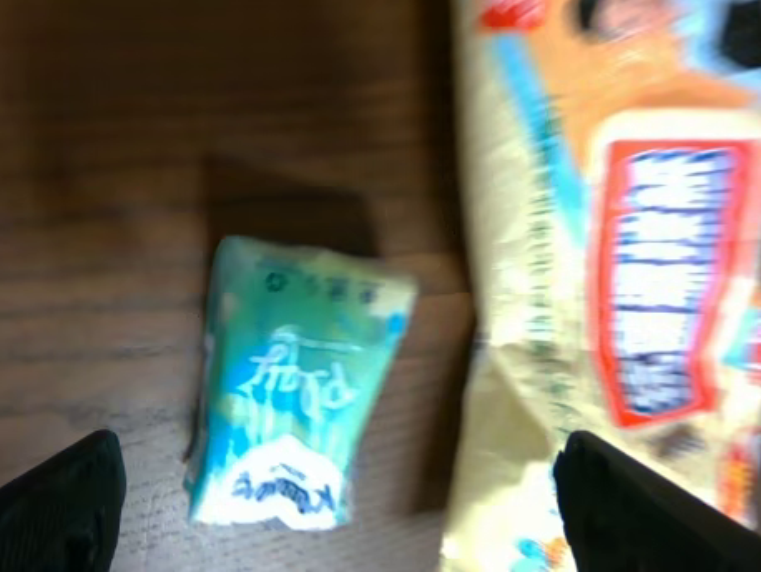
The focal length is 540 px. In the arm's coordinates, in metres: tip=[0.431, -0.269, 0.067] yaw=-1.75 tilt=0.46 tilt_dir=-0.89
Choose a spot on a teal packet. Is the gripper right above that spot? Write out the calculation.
Teal packet: pixel (308, 305)
Going straight down, the gripper lands at: (287, 400)
Offset right in the image ≈ 0.006 m
Offset up in the image ≈ 0.022 m
Image right, in the arm's axes = (cos(yaw), sin(yaw)) = (cos(-1.75), sin(-1.75)) = (-0.178, -0.984)
Image up, in the arm's axes = (-sin(yaw), cos(yaw)) = (0.984, -0.178)
Move = offset right · image right + offset up · image up = 0.006 · (-0.178, -0.984) + 0.022 · (0.984, -0.178) = (0.021, -0.010) m
Target = tip + move = (0.431, -0.269) + (0.021, -0.010) = (0.452, -0.279) m
Distance to move = √(0.021² + (-0.010)²) = 0.023 m
Lined up (within 0.02 m)? 0.023 ≥ 0.02, so no
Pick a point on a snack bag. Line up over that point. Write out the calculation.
Snack bag: pixel (637, 73)
Going straight down, the gripper lands at: (287, 400)
Offset right in the image ≈ 0.087 m
Offset up in the image ≈ 0.079 m
Image right, in the arm's axes = (cos(yaw), sin(yaw)) = (cos(-1.75), sin(-1.75)) = (-0.178, -0.984)
Image up, in the arm's axes = (-sin(yaw), cos(yaw)) = (0.984, -0.178)
Move = offset right · image right + offset up · image up = 0.087 · (-0.178, -0.984) + 0.079 · (0.984, -0.178) = (0.062, -0.100) m
Target = tip + move = (0.431, -0.269) + (0.062, -0.100) = (0.493, -0.369) m
Distance to move = √(0.062² + (-0.100)²) = 0.118 m
Lined up already (within 0.02 m)? 0.118 ≥ 0.02, so no
